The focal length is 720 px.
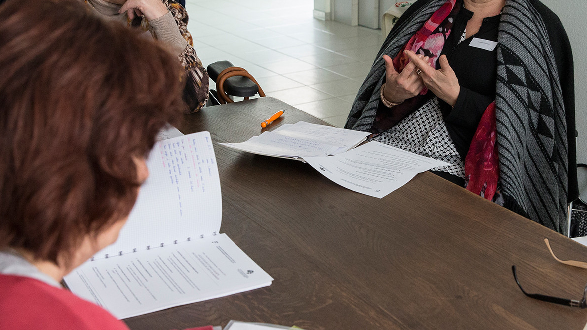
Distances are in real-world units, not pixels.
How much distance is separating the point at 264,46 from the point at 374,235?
4.98 metres

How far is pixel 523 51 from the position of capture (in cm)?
213

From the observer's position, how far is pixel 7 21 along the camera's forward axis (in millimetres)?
651

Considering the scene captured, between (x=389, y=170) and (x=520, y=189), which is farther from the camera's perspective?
(x=520, y=189)

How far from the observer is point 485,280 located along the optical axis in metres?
1.21

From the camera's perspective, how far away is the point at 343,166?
5.57 ft

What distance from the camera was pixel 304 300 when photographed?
117cm

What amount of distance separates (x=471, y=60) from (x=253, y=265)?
4.06 ft

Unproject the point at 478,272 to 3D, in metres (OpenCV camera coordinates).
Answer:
(0.32, 0.19, 1.23)

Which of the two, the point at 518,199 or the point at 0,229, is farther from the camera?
the point at 518,199

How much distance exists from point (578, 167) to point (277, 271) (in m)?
2.07

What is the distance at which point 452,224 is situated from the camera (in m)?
1.41

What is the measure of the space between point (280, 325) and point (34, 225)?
0.53 meters

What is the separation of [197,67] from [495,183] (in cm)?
102

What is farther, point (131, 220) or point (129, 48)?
point (131, 220)

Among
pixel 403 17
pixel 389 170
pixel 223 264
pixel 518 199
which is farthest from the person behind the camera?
pixel 403 17

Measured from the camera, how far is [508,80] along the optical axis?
2.10 m

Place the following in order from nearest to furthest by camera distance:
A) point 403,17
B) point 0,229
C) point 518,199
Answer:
point 0,229, point 518,199, point 403,17

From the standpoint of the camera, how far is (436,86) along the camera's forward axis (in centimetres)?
210

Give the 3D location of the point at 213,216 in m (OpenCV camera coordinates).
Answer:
(-0.16, 0.10, 1.41)

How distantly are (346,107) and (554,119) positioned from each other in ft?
8.32

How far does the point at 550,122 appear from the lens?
85.0 inches

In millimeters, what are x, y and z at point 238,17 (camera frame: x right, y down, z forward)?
(-554, -1504, 7309)
